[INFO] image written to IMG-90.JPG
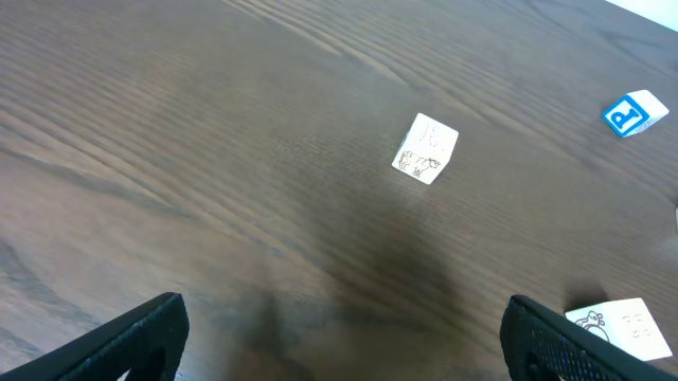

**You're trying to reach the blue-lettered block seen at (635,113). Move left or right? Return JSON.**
{"estimate": "right"}

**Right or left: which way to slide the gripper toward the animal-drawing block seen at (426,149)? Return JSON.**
{"estimate": "right"}

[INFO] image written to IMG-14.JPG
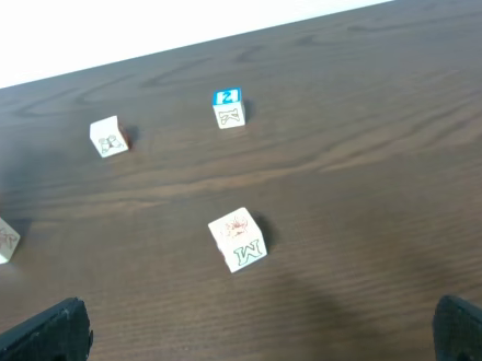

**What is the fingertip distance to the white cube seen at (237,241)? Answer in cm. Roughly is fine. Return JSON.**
{"estimate_cm": 16}

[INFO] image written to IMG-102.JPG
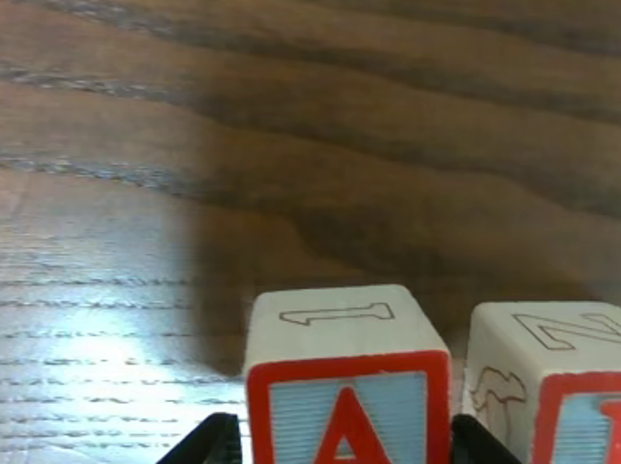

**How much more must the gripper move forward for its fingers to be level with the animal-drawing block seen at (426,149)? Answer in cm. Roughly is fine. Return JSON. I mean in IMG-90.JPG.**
{"estimate_cm": 14}

